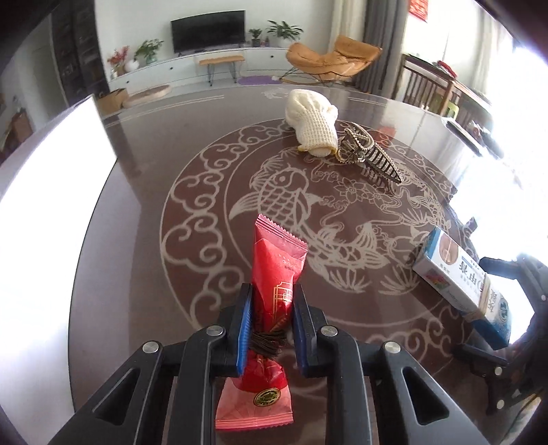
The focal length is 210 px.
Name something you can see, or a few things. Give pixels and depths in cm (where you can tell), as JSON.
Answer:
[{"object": "cream knitted glove", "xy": [310, 120], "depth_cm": 20.6}, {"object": "bright white panel", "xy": [51, 205]}, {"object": "round patterned table", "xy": [192, 178], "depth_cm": 19.3}, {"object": "brown jewelled hair clip", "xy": [366, 154], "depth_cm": 20.8}, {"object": "red foil packet", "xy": [277, 253], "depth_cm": 11.7}]

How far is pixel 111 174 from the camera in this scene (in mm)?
202

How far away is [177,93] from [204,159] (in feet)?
7.553

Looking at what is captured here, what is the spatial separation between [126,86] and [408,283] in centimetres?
312.8

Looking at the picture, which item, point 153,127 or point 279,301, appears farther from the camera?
point 153,127

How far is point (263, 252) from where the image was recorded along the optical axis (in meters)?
0.117

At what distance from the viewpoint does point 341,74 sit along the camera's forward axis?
127.8 cm

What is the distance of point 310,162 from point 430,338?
20.1 cm

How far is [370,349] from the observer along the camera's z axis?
2.71 inches

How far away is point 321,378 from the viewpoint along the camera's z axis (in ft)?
0.338

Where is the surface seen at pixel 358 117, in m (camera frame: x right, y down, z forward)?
(0.156, -0.208, 0.297)

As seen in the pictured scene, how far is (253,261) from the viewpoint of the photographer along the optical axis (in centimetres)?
11.8

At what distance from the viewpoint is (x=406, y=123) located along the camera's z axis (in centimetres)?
31.9

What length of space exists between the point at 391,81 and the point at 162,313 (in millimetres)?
2670

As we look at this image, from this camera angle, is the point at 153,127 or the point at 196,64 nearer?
the point at 153,127

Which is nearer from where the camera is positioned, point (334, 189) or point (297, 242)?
point (297, 242)

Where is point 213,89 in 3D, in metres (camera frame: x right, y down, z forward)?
(-0.117, -0.317, 0.359)

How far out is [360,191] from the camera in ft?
0.622
